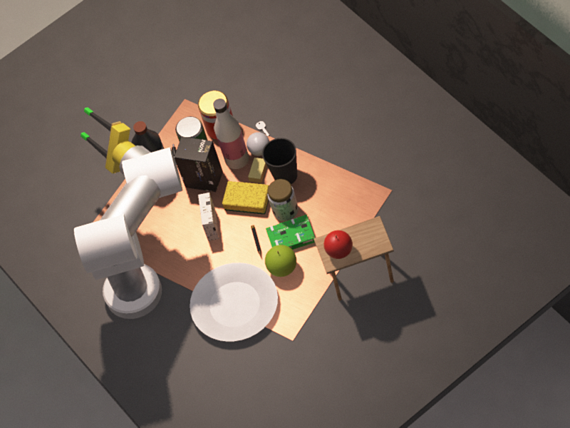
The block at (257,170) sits 3.94 meters from the camera.
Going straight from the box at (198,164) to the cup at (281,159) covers 0.21 meters.
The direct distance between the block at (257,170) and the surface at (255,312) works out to 0.38 meters.
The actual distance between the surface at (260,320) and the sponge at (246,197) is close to 0.32 meters.
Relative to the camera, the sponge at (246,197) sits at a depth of 3.89 meters.
